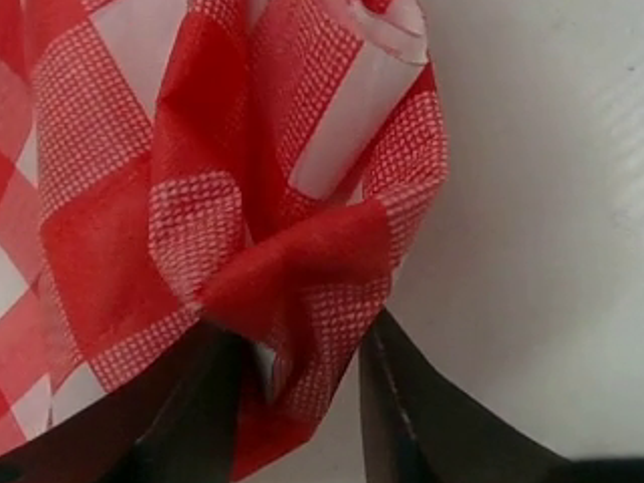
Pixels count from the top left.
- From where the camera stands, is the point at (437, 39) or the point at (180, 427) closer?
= point at (180, 427)
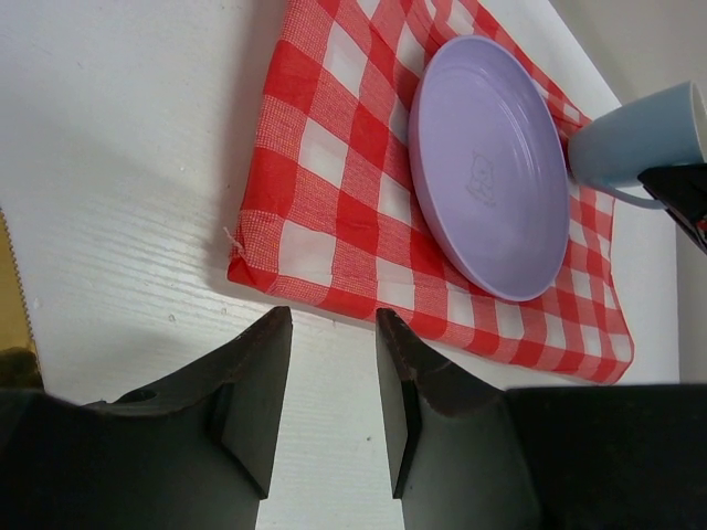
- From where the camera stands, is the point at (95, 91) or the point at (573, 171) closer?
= point at (95, 91)
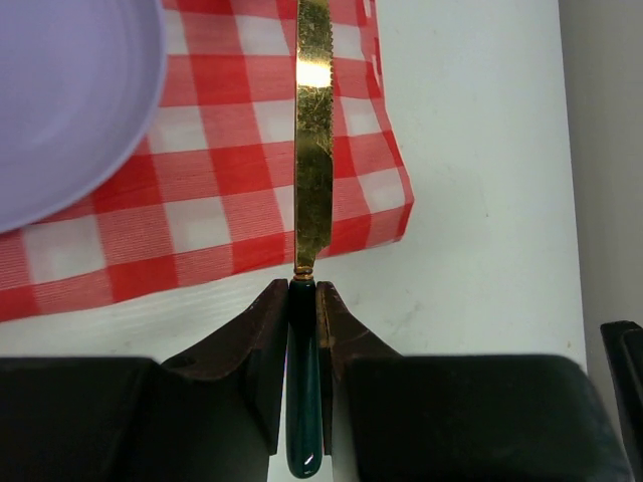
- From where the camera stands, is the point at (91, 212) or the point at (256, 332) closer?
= point at (256, 332)
